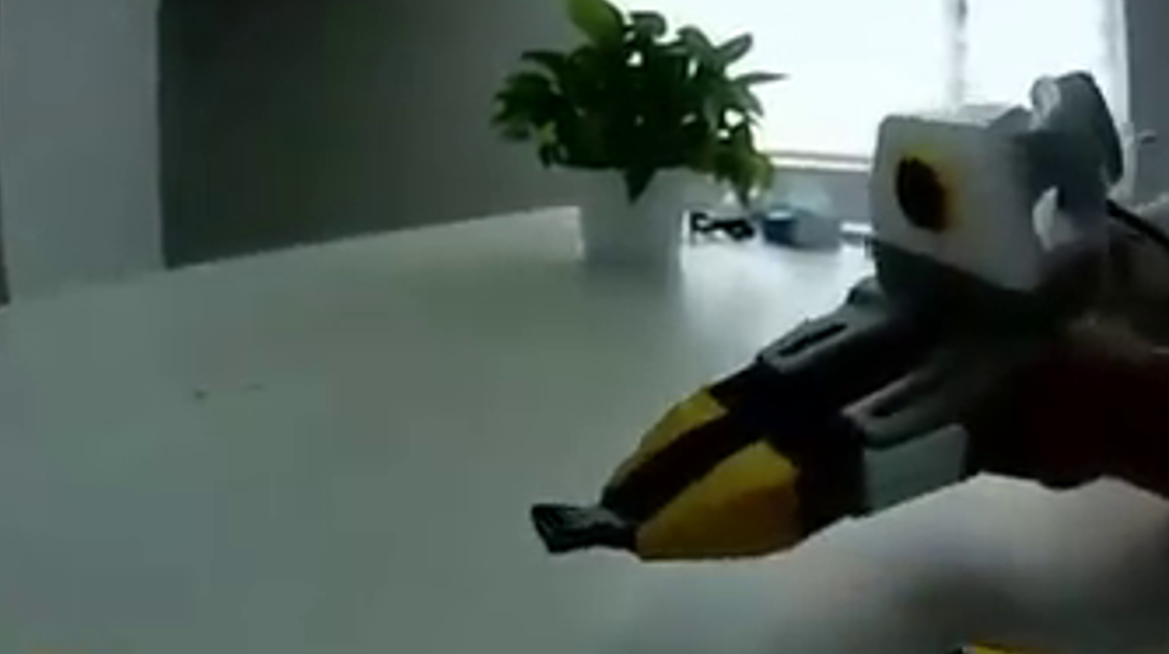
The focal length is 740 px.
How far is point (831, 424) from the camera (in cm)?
20.1
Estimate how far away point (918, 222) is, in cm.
21.2
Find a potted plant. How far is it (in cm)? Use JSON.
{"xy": [649, 106], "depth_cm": 85.6}
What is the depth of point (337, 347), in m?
0.564
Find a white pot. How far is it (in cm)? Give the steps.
Location: (624, 236)
Edge pixels: (582, 225), (680, 225)
Size in pixels = 680 - 582 = 98 px
Physical size: about 12.9 cm
Depth = focal length * physical size / size in pixels = 740 * 12.9 / 98 = 97.4 cm
